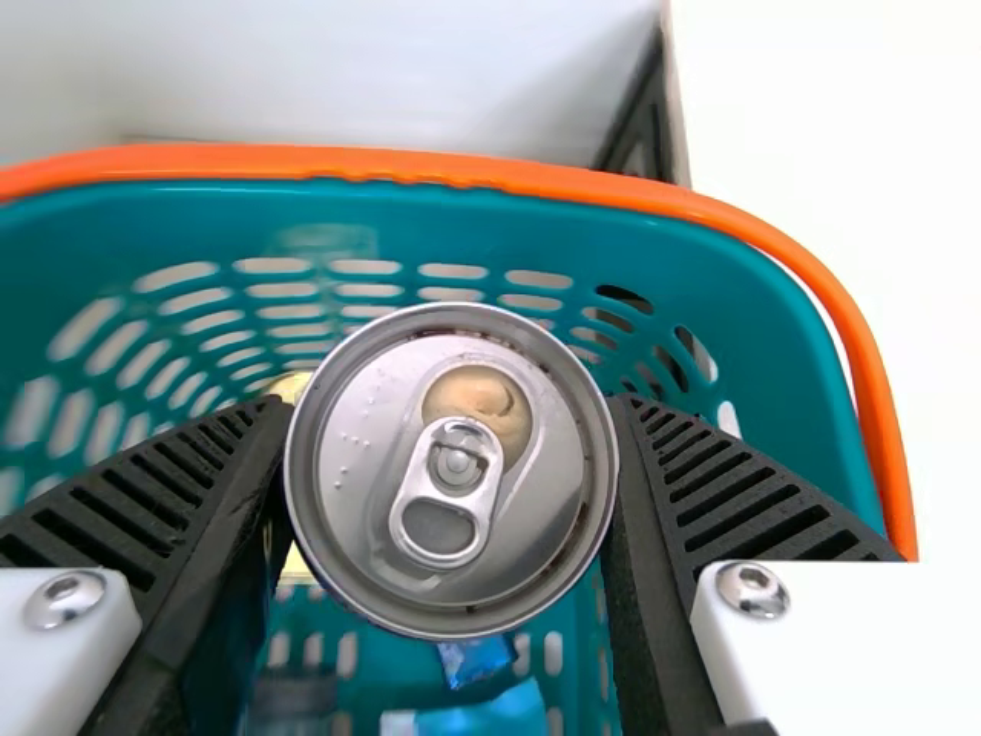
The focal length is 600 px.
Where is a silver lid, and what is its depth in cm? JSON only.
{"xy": [360, 489], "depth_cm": 10.1}
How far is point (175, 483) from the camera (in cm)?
9.2
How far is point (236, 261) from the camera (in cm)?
21.7
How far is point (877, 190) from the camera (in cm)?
26.5
